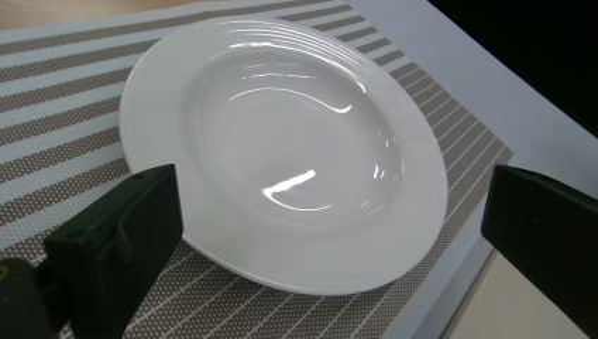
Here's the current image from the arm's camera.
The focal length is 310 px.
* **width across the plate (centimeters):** 20.2
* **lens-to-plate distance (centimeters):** 23.0
